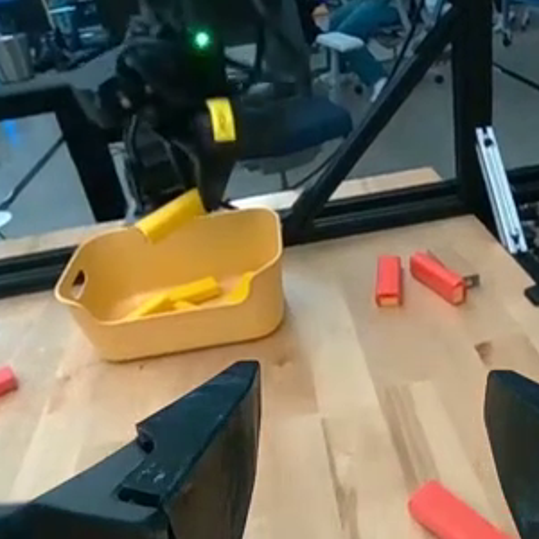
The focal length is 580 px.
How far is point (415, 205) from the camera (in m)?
0.722
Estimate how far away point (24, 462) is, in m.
0.451
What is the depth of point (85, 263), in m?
0.580
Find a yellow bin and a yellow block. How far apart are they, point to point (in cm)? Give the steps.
Yellow bin: at (123, 270), depth: about 62.1 cm
Yellow block: at (182, 209), depth: about 47.2 cm
Gap across the image: about 11.1 cm
Depth gap = 62.1 - 47.2 = 14.9 cm
Total distance = sqrt(gap across the image^2 + depth gap^2) = sqrt(11.1^2 + 14.9^2) = 18.6 cm
